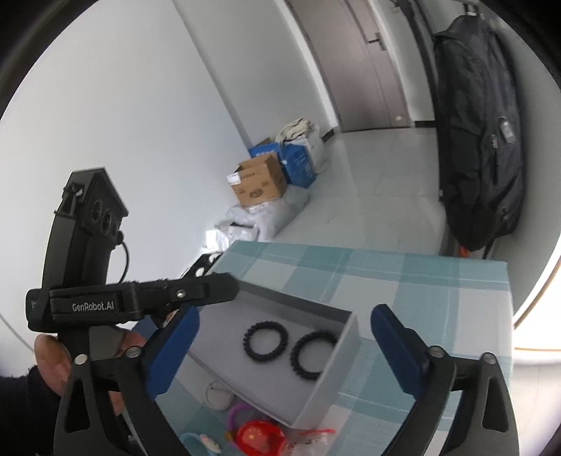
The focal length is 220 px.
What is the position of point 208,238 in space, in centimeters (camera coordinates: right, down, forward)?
(-42.0, -2.7, 112.6)

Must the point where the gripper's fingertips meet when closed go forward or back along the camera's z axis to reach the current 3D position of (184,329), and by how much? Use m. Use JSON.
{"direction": "back", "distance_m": 0.041}

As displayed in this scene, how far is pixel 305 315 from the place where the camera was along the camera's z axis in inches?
7.71

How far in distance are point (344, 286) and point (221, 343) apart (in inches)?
6.48

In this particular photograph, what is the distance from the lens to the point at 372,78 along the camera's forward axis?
1586 mm

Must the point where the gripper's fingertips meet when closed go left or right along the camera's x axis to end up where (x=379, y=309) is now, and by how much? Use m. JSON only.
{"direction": "right", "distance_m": 0.046}

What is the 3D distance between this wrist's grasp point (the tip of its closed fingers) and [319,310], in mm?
57

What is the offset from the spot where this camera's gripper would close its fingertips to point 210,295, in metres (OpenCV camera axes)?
(-0.047, -0.005, -0.006)

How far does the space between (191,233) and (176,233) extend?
0.09 m

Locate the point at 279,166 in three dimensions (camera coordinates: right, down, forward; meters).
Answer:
(-0.036, -0.443, 1.182)

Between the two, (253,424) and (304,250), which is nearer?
(253,424)

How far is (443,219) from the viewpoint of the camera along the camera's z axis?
2.517 feet

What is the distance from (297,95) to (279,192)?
1.22 metres

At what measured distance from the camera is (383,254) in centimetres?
25.5

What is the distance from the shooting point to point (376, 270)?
242 mm

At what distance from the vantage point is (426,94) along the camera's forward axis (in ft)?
4.61

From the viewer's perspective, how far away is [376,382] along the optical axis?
147mm

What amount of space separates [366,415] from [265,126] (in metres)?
1.67

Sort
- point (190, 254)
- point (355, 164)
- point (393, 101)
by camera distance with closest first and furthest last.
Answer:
point (190, 254) < point (355, 164) < point (393, 101)

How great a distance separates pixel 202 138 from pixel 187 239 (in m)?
0.56

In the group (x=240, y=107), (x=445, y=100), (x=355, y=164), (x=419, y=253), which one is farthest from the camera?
(x=355, y=164)

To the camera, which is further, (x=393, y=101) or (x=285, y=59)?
(x=393, y=101)

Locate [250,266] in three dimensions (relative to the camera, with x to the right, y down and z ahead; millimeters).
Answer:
(-56, 35, 337)

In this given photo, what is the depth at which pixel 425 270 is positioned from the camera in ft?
0.69

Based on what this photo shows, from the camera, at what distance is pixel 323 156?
1541 millimetres

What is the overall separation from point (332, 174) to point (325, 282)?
1.34m
